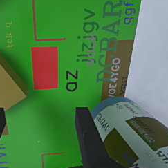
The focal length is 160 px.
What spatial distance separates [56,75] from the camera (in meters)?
0.173

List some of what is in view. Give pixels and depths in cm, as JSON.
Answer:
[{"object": "bottle", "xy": [164, 162], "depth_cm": 11.4}]

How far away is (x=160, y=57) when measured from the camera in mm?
203

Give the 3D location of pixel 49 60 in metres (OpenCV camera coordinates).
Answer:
(-0.036, -0.025, 0.165)

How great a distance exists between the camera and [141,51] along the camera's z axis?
0.637 feet

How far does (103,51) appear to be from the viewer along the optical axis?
180mm

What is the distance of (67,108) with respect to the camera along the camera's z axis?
0.190m

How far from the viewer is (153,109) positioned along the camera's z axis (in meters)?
0.228

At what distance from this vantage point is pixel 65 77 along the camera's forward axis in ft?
0.579

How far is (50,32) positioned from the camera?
15.7 cm
